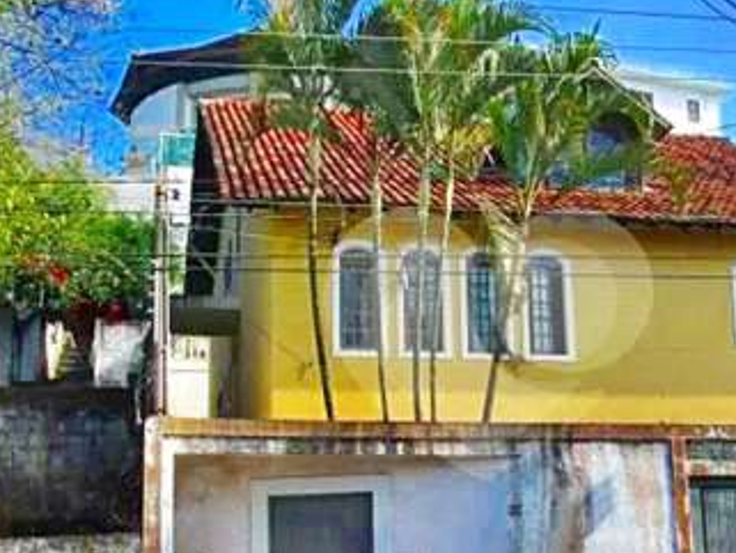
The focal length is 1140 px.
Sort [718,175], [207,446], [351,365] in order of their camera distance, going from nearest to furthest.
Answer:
[207,446] < [351,365] < [718,175]

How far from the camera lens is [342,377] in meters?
14.5

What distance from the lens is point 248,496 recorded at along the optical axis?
37.1ft

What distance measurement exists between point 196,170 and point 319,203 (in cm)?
534

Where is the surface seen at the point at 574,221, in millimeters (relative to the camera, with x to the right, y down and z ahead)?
(2867, -769, 15702)

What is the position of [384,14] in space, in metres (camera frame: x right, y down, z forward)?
(0.19, -2.84, 12.63)

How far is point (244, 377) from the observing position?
54.5 feet

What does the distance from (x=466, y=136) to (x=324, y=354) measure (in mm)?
3006

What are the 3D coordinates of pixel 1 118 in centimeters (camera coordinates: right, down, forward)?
(-557, -240, 1832)

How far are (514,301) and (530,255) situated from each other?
3.08 ft

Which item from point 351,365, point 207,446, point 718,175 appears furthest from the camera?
point 718,175

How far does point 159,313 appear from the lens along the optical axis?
12.3 meters

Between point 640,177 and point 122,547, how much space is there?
9.05 metres

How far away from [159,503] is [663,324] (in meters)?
8.07

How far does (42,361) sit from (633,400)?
878cm

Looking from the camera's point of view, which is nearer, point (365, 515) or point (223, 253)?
point (365, 515)

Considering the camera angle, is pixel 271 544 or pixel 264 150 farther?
pixel 264 150

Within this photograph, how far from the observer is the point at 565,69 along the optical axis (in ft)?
41.3

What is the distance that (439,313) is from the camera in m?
14.7

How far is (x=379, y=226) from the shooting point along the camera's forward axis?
532 inches

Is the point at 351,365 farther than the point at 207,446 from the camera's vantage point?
Yes

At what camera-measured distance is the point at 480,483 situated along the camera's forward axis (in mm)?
11279

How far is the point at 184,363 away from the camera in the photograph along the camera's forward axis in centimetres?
2024
